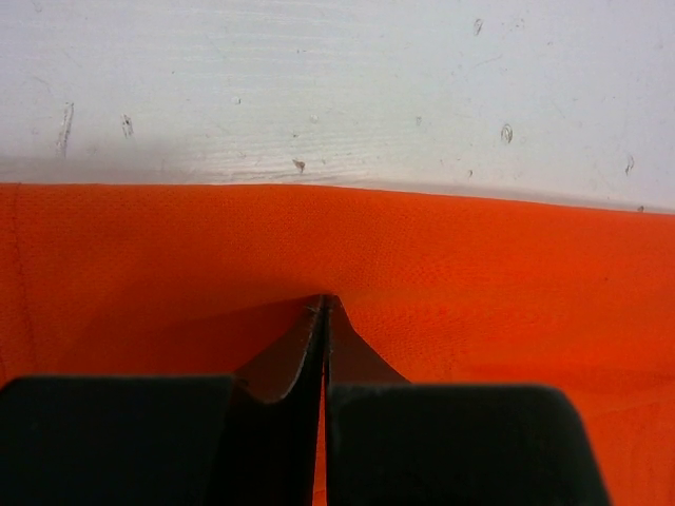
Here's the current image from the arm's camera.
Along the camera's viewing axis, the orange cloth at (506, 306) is 178 mm out.
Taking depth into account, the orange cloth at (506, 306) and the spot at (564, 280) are 35 mm apart.
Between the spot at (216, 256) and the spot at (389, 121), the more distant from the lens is the spot at (389, 121).
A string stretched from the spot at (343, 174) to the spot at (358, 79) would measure 34 mm.
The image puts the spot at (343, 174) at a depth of 147 mm.
